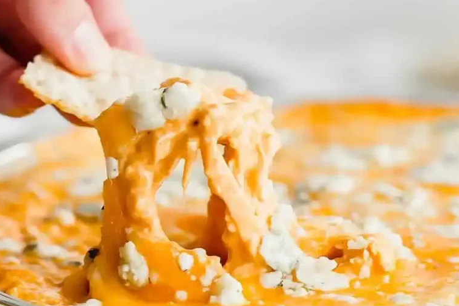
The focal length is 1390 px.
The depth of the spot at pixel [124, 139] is 339 millimetres.
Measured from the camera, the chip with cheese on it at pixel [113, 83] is 379 millimetres away.
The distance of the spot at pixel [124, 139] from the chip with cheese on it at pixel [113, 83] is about 43 millimetres.
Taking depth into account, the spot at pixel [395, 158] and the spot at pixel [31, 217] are 134 millimetres apart.
